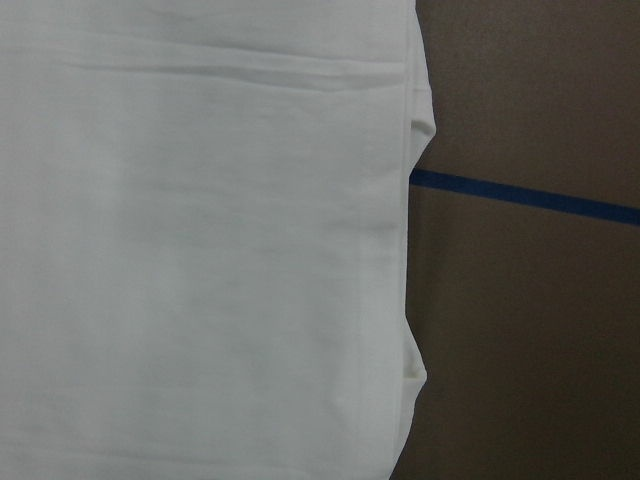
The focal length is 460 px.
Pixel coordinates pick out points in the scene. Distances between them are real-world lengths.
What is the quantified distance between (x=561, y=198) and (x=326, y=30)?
0.17 m

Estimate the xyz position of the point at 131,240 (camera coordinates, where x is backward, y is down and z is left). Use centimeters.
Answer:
(-27.7, 0.1, 11.4)

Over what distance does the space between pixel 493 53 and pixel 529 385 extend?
0.20 m

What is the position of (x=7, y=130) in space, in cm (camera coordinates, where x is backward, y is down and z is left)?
(-28.1, -6.6, 19.1)

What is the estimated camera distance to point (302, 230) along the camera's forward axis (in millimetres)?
274

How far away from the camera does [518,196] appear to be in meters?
0.28

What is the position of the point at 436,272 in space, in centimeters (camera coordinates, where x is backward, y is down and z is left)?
(-27.7, 2.0, -6.9)

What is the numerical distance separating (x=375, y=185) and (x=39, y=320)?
215mm

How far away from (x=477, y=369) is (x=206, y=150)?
0.21 meters

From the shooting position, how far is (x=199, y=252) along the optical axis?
275 millimetres

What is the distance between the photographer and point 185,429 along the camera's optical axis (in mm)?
270

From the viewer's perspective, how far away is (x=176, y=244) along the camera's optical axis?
27.6 centimetres

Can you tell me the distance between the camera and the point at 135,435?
271mm

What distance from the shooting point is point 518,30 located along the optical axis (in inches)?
11.15

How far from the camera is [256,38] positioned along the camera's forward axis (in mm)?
284

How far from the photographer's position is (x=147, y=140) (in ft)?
0.92

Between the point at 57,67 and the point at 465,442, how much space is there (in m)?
0.34

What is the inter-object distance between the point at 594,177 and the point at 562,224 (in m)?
0.04
